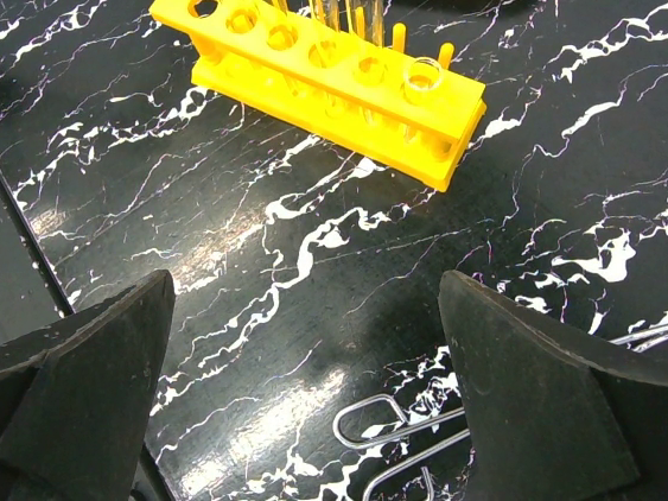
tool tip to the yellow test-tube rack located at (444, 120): 166 millimeters
